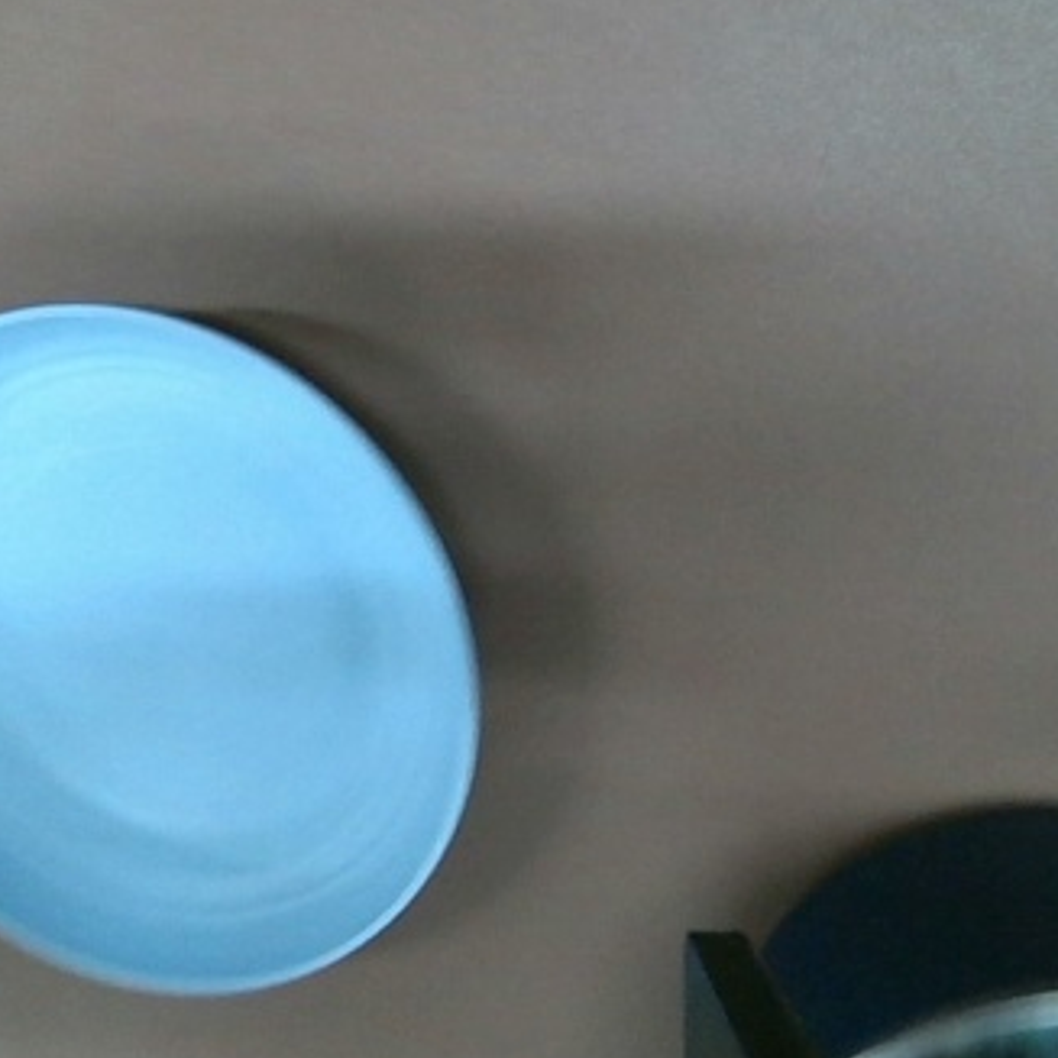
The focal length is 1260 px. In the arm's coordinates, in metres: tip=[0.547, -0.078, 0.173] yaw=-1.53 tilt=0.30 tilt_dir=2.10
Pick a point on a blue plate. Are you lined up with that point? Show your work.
Blue plate: pixel (143, 661)
Going straight down, the gripper lands at: (527, 565)
Error right in the image ≈ -0.112 m
Error up in the image ≈ -0.036 m
Image right, in the arm's axes = (cos(yaw), sin(yaw)) = (cos(-1.53), sin(-1.53)) = (0.041, -0.999)
Image up, in the arm's axes = (-sin(yaw), cos(yaw)) = (0.999, 0.041)
Move = error right · image right + error up · image up = -0.112 · (0.041, -0.999) + (-0.036) · (0.999, 0.041) = (-0.041, 0.110) m
Goal = tip + move = (0.547, -0.078) + (-0.041, 0.110) = (0.506, 0.032) m
Length of the move = √((-0.041)² + 0.110²) = 0.117 m
Lined up (within 0.02 m)? 0.117 ≥ 0.02, so no
